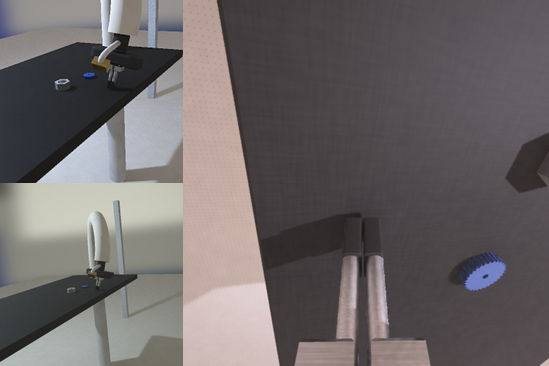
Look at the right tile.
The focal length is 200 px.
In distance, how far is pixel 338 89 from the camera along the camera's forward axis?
0.080 m

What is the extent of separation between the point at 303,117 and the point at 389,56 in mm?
42

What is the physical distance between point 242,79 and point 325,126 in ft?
0.109

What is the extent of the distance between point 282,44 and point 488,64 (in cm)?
8.6

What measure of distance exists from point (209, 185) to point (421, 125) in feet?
3.146

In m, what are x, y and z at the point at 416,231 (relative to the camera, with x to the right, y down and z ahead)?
(0.034, 0.033, 0.134)

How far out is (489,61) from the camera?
0.289 ft

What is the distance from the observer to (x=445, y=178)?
4.59 inches

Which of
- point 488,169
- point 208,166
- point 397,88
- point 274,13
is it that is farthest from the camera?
point 208,166

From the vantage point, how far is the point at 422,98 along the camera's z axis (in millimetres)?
90

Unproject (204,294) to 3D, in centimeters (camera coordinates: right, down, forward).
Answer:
(-87.2, 60.4, 109.0)

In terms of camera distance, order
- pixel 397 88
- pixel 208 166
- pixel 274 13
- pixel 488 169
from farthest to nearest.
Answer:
pixel 208 166 > pixel 488 169 > pixel 397 88 > pixel 274 13

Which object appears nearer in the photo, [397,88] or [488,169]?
[397,88]

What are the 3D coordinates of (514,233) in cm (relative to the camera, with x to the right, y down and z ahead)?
(12.0, 4.1, 16.2)

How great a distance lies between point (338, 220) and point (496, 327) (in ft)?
0.976

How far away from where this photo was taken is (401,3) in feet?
0.232

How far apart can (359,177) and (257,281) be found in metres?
1.316

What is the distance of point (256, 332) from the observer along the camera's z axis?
136.7 centimetres

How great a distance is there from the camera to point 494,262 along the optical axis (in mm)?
161

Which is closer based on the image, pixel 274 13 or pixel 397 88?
pixel 274 13

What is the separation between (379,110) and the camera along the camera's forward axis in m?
0.088

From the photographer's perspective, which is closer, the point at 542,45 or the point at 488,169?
the point at 542,45

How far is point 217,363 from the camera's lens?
57.44 inches
